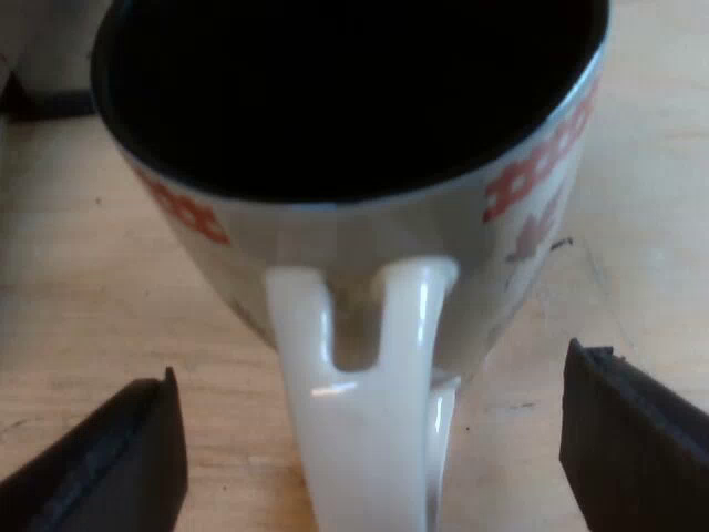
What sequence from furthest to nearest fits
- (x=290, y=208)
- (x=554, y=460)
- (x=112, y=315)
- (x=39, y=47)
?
(x=39, y=47)
(x=112, y=315)
(x=554, y=460)
(x=290, y=208)

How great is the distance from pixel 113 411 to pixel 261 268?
0.028 metres

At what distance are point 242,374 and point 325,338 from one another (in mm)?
102

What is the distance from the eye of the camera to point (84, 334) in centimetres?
20.7

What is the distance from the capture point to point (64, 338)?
0.680ft

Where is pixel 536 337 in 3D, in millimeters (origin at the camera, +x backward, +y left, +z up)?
(-187, -48, -17)

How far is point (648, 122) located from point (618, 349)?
0.089 m

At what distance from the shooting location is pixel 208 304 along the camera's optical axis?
208 millimetres

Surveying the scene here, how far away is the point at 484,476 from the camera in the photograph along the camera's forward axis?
0.549ft

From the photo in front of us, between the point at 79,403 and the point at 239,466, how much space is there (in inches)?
2.08

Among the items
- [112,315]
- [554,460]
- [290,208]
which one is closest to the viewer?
[290,208]

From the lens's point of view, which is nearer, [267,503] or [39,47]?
[267,503]

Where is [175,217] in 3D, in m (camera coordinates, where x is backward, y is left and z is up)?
(-0.102, 0.028, 0.009)

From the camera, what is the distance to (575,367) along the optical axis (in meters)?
0.107

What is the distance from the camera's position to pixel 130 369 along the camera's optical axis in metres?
0.198

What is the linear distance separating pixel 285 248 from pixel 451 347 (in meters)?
0.042

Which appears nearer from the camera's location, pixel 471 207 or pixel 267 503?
pixel 471 207

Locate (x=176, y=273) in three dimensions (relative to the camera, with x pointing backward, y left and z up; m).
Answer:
(-0.216, 0.060, 0.001)

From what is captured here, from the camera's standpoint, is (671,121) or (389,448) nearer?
(389,448)

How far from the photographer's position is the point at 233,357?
0.643 feet

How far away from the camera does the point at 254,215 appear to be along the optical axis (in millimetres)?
91

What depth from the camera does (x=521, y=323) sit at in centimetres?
19.0

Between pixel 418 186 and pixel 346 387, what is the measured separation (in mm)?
29
